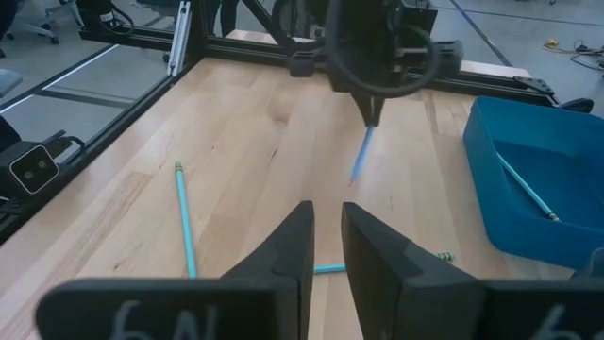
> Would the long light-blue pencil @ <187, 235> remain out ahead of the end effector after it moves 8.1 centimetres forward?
Yes.
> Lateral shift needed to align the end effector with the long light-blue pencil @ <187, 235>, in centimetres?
Left by 13.0 centimetres.
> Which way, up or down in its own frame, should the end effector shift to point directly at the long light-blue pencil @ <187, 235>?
Down.
